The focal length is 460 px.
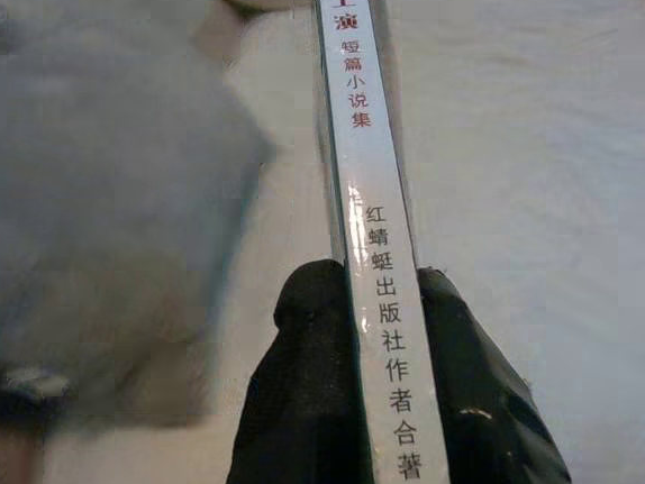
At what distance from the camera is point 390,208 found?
0.255 feet

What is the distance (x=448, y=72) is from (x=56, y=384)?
608mm

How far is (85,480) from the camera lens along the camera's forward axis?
30.3cm

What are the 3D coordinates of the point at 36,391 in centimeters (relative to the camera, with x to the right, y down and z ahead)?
(-16.3, 8.5, 26.2)

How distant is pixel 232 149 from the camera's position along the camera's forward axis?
447 millimetres

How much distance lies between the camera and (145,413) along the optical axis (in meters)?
0.30

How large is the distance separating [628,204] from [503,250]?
0.12 meters

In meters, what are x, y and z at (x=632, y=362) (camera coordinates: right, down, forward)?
(0.199, 0.077, 0.286)

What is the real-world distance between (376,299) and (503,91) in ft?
1.95

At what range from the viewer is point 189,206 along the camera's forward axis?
0.35 metres

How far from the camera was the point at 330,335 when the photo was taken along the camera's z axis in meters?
0.07

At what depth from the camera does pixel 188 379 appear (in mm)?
310

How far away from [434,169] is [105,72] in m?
0.32

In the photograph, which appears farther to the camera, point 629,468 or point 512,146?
point 512,146

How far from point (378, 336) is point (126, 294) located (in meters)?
0.25

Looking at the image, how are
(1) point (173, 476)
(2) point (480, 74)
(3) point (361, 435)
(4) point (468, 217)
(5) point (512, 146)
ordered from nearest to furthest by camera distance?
(3) point (361, 435), (1) point (173, 476), (4) point (468, 217), (5) point (512, 146), (2) point (480, 74)

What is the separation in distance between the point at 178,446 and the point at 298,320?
0.907ft

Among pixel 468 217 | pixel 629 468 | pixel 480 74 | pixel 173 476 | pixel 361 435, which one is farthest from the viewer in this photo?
pixel 480 74

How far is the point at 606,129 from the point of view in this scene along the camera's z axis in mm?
475

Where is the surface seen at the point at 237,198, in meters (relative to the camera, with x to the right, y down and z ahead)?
(-0.083, -0.042, 0.453)

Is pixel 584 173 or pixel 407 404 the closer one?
pixel 407 404

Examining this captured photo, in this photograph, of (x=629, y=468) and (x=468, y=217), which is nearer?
(x=629, y=468)

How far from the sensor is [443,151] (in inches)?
19.94
